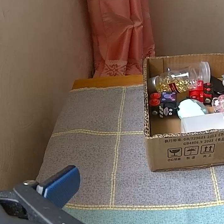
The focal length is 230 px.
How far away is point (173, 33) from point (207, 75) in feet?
2.494

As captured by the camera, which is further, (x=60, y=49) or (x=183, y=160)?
(x=60, y=49)

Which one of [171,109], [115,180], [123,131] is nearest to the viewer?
[115,180]

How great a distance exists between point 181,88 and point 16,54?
0.334 metres

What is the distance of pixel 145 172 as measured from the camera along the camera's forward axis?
352 mm

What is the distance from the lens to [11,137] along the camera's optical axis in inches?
16.65

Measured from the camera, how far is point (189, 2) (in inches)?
39.76

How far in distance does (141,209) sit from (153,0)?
1.008 m

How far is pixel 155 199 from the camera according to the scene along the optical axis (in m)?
0.315

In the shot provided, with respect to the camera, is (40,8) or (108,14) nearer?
(40,8)

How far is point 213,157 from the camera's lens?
322 mm

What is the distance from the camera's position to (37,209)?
0.261ft

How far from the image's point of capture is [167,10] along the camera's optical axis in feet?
3.464

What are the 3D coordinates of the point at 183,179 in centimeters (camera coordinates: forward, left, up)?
(33.3, -10.5, -10.2)

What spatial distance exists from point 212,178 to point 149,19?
773 millimetres

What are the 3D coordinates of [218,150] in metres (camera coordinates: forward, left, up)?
(0.312, -0.153, -0.057)

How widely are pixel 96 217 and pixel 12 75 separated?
0.301m

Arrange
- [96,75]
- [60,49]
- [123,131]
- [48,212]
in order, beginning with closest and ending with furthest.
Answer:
[48,212]
[123,131]
[60,49]
[96,75]

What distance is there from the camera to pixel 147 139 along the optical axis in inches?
12.05

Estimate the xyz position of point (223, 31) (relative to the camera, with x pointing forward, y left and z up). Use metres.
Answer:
(1.066, -0.565, 0.426)

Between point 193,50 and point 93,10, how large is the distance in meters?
0.621

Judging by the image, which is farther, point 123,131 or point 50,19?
point 50,19

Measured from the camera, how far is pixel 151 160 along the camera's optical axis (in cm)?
33.2
